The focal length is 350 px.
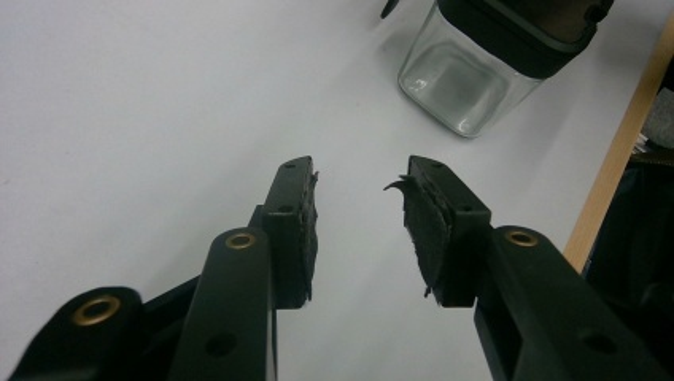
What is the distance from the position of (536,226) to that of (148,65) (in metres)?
0.26

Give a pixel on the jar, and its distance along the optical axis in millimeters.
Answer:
[484, 67], 189 millimeters

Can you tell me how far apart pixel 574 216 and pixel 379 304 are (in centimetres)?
14.9

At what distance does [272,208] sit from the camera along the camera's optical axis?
0.268 ft

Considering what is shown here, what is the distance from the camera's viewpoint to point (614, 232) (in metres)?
0.26

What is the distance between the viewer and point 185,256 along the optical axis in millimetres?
176

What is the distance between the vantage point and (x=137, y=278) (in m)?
0.17

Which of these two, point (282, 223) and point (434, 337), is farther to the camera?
point (434, 337)

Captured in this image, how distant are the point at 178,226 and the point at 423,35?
17.2 centimetres

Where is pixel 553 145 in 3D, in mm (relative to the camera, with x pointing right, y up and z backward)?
(157, 33, -248)

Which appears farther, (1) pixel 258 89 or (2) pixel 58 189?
(1) pixel 258 89

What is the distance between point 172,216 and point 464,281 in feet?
0.51

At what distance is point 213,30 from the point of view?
229 mm

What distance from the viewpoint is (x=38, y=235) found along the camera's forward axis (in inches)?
6.57

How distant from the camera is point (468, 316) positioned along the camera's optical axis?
192 millimetres

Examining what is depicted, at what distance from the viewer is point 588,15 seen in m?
0.17

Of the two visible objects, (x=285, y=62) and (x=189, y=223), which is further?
(x=285, y=62)

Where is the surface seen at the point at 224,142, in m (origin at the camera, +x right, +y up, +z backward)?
(-0.066, 0.029, -0.203)
